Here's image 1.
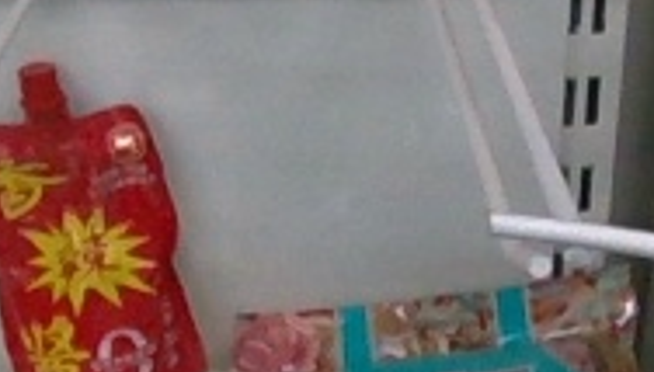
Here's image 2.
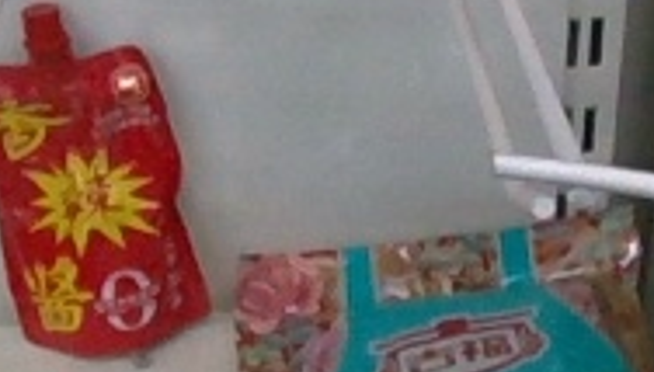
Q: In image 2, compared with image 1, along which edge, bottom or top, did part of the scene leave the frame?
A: top
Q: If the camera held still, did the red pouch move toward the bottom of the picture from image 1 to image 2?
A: no
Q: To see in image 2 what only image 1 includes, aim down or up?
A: up
